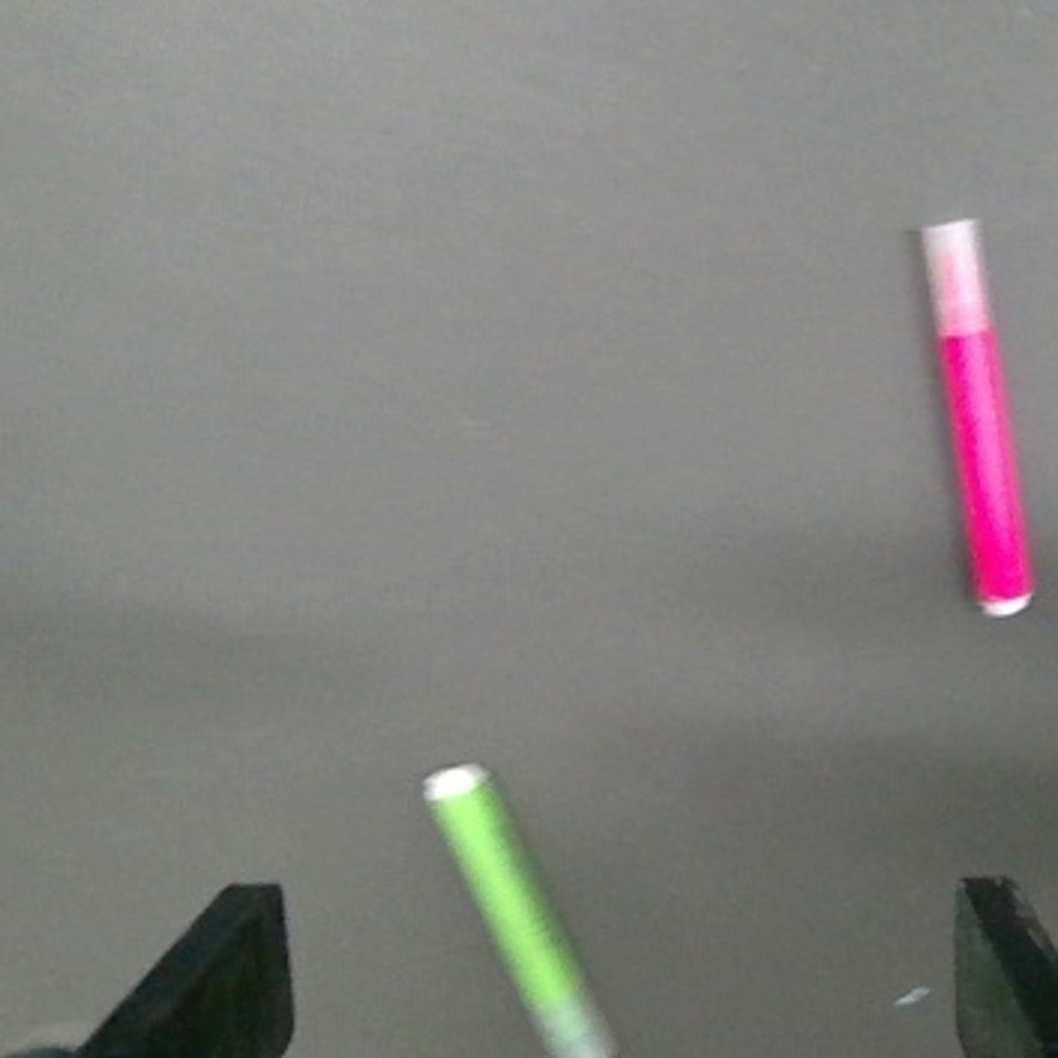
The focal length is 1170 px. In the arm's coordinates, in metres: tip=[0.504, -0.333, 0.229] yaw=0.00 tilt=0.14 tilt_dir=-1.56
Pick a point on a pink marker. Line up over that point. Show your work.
Pink marker: pixel (972, 364)
Where the gripper would land: (666, 544)
Offset right in the picture ≈ 0.102 m
Offset up in the picture ≈ 0.061 m
Picture right, in the arm's axes = (cos(yaw), sin(yaw)) = (cos(0.00), sin(0.00)) = (1.000, 0.000)
Picture up, in the arm's axes = (-sin(yaw), cos(yaw)) = (0.000, 1.000)
Move = offset right · picture right + offset up · picture up = 0.102 · (1.000, 0.000) + 0.061 · (0.000, 1.000) = (0.102, 0.061) m
Goal = tip + move = (0.504, -0.333) + (0.102, 0.061) = (0.606, -0.272) m
Length of the move = √(0.102² + 0.061²) = 0.119 m
Lined up before the move (within 0.02 m)? 0.119 ≥ 0.02, so no
